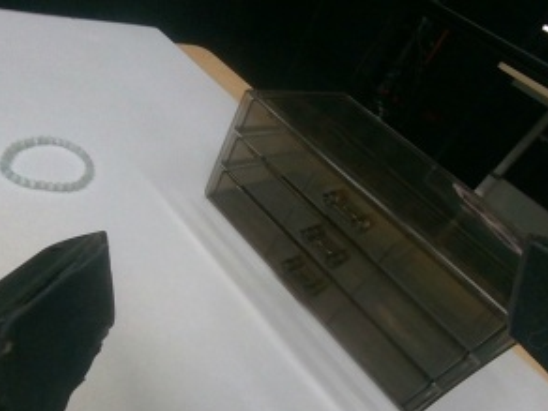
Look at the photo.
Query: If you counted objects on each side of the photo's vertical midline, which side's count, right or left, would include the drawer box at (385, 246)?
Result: right
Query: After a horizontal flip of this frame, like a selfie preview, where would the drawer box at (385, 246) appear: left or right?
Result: left
